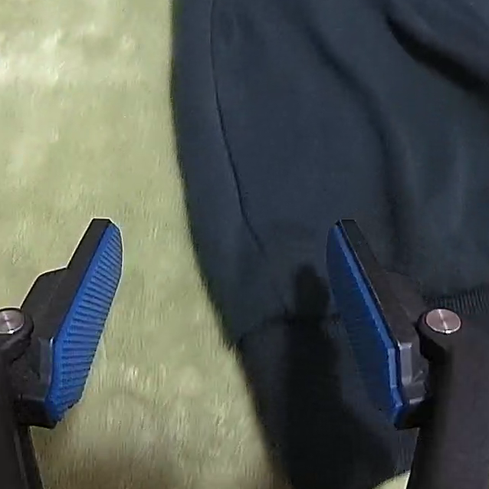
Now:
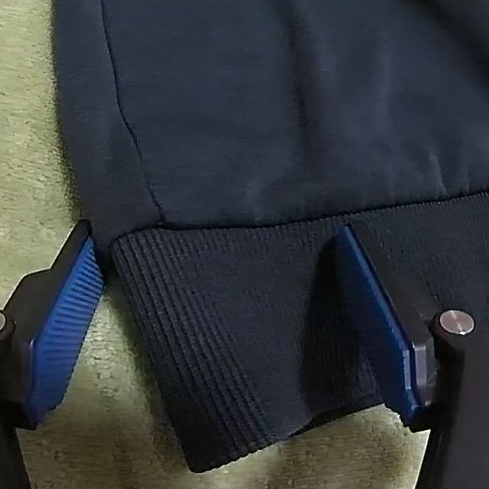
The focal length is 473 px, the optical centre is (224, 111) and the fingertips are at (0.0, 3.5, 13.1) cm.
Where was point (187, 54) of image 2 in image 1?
[296, 162]
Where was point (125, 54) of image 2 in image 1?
[244, 164]
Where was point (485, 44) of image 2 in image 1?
out of view
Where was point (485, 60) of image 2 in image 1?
out of view
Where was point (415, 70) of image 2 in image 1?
[483, 166]
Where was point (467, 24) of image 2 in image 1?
out of view
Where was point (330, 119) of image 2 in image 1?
[413, 219]
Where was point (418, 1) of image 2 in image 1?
[484, 96]
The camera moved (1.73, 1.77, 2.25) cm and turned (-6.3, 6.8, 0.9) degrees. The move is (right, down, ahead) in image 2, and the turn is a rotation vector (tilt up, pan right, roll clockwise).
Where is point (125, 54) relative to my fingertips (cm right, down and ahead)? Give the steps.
In image 1: (244, 164)
Lens distortion: small
Without the rotation = (244, 164) rotated by (6.3, -6.8, -0.9) degrees = (188, 112)
Parallax in x = 188 - 125 = 63 px
Pixels from centre = 188 - 224 = -36 px
Depth = (focal length · move right - pixels from centre · move ahead) / parallax = (473 · 1.73 - (-36) · 2.25) / 63 = (818.29 - (-81)) / 63 = 899.29 / 63 = 14.3 cm
Right of the camera = (x - centre x) · depth / focal length = (125 - 224) · 14.3 / 473 = -3.0 cm
Down from the camera = (y - centre y) · depth / focal length = (54 - 111) · 14.3 / 473 = -1.7 cm
Offset = (right, down, depth) - fingertips = (-3.0, -1.7, 14.3) - (0.0, 3.5, 13.1) = (-3.0, -5.2, 1.2) cm
Would the fingertips close on that exact spot? no
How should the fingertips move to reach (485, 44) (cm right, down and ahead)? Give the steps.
In image 1: out of view, so can't triangulate
Depth by eye ≈ 16.4 cm
Right of the camera ≈ 10.3 cm
Down from the camera ≈ -2.6 cm
Offset = (right, down, depth) - fingertips = (10.3, -2.6, 16.4) - (0.0, 3.5, 13.1) = (10.3, -6.1, 3.3) cm
Would the fingertips close on that exact spot? no
